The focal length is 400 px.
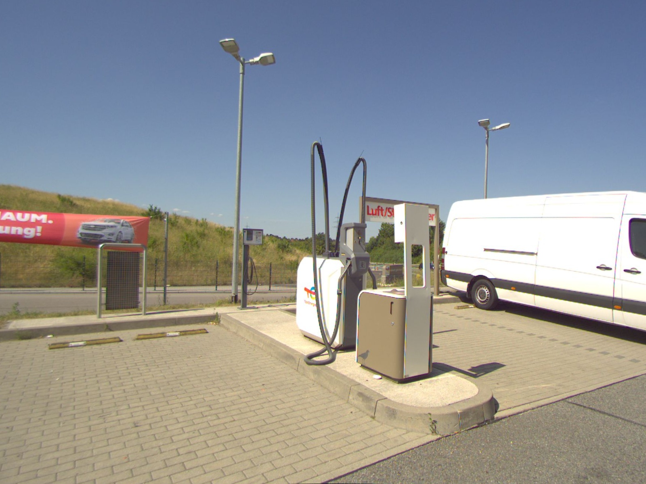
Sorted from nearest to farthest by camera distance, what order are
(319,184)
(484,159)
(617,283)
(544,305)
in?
(319,184)
(617,283)
(544,305)
(484,159)

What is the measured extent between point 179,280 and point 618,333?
72.0 feet

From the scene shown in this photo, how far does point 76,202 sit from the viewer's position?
38235mm

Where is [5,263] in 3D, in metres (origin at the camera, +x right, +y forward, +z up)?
(-17.08, 22.13, -1.11)

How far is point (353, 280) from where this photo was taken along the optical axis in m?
4.86

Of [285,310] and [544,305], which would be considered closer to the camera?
[285,310]

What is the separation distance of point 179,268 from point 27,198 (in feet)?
50.2

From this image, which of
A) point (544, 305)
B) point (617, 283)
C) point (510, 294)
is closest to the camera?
point (617, 283)

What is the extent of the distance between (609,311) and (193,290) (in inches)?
576

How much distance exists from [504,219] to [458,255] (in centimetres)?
158

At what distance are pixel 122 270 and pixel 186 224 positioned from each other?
118ft

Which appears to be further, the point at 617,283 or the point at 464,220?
the point at 464,220

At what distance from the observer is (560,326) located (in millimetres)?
7518

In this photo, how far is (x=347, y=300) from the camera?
4.76m

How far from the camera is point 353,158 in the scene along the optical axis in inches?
215

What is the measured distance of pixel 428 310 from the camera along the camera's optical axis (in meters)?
8.63

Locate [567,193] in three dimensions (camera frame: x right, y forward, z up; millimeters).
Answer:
(4801, 7625, 912)

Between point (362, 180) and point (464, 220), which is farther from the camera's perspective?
point (464, 220)

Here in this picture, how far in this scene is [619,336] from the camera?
6758mm

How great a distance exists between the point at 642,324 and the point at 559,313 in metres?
2.27

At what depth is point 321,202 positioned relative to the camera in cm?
521

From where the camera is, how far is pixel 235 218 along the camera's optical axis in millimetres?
8295

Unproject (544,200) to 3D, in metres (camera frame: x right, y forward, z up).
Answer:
(4.57, 8.02, 0.83)
